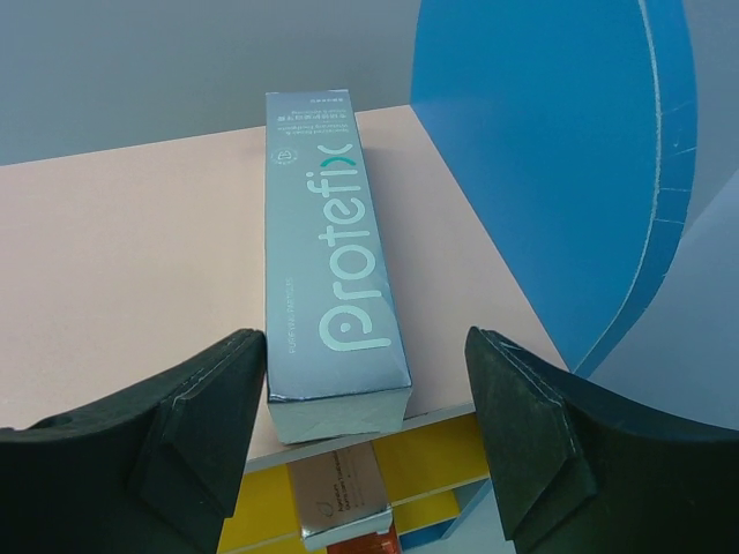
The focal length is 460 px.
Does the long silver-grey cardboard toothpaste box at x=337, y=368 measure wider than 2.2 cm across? Yes
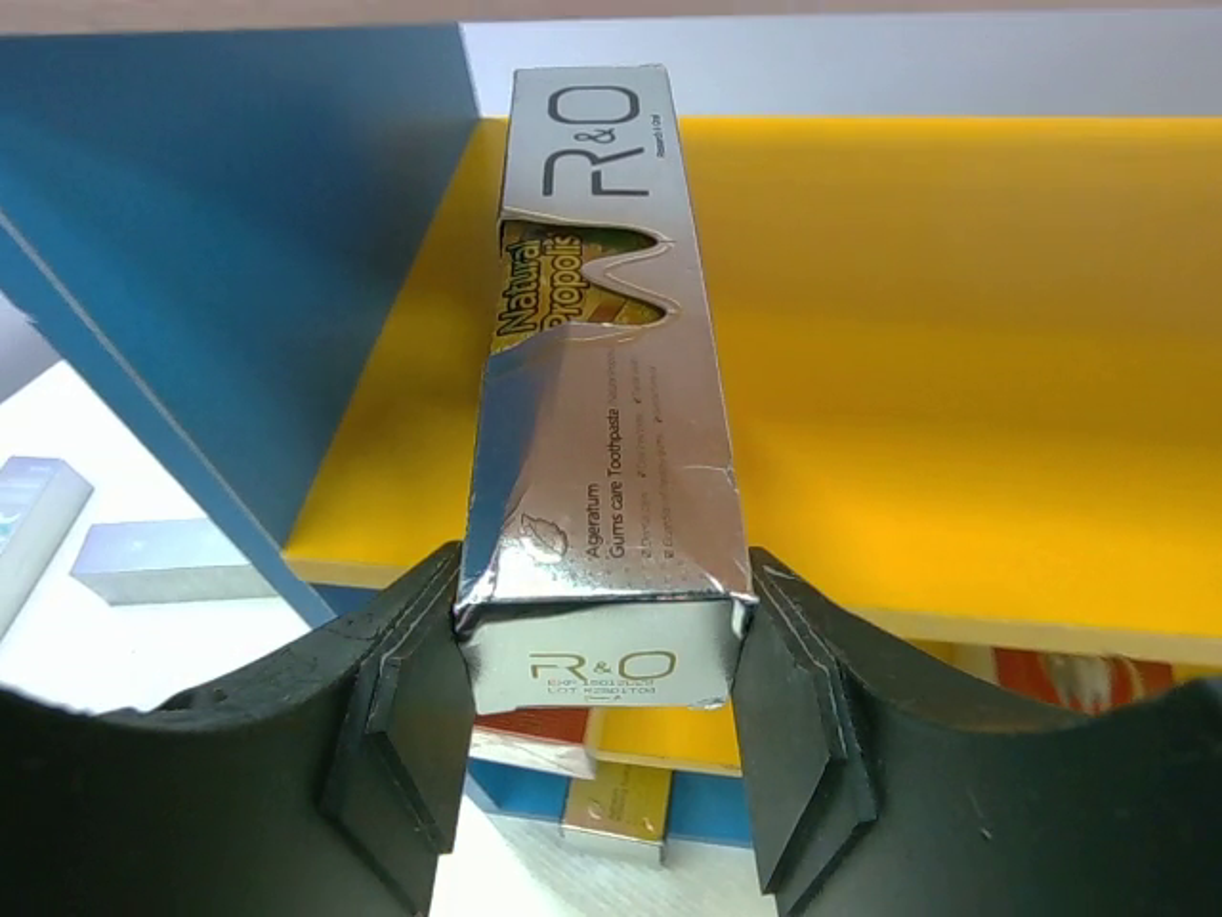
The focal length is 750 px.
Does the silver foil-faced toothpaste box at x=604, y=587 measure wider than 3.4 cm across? Yes
